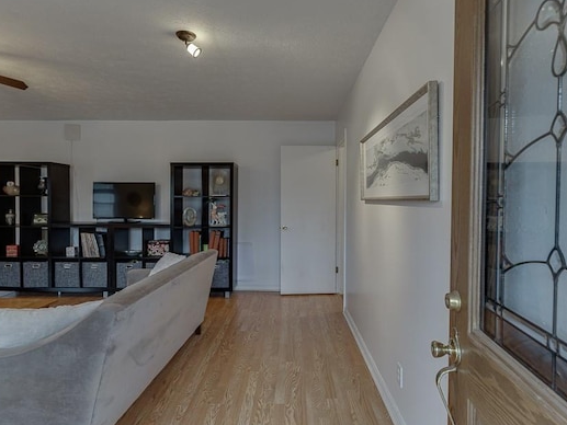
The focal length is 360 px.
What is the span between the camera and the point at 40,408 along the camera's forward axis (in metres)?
1.49

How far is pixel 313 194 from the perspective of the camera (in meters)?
4.78

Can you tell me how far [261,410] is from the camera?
2.20 m

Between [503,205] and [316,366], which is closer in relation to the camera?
[503,205]

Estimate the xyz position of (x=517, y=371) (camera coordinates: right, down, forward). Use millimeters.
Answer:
(422, 288, 655)

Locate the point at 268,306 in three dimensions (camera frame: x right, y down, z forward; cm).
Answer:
(-18, 112, 433)

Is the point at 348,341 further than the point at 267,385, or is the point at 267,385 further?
the point at 348,341

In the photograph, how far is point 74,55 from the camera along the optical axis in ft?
9.17

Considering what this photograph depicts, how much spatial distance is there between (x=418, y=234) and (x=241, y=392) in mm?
1574

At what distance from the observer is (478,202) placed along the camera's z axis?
0.80m

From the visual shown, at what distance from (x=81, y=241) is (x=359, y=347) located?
12.3 ft

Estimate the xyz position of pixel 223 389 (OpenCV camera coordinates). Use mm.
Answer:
(-403, 1183, 2436)

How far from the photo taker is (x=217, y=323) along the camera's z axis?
3.70 meters

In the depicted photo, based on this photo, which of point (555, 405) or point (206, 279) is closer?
point (555, 405)

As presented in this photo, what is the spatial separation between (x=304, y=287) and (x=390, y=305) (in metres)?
2.72

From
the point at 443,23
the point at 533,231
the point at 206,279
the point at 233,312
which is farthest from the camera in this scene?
the point at 233,312

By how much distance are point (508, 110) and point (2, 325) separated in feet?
6.46

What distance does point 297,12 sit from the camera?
2148 millimetres

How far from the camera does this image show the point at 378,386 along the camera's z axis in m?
2.40

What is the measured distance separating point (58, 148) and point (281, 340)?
4.18 meters

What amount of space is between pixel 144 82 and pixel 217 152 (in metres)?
1.70

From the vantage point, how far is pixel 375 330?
2544 mm

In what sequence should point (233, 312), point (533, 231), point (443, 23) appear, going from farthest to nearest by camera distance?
point (233, 312) → point (443, 23) → point (533, 231)
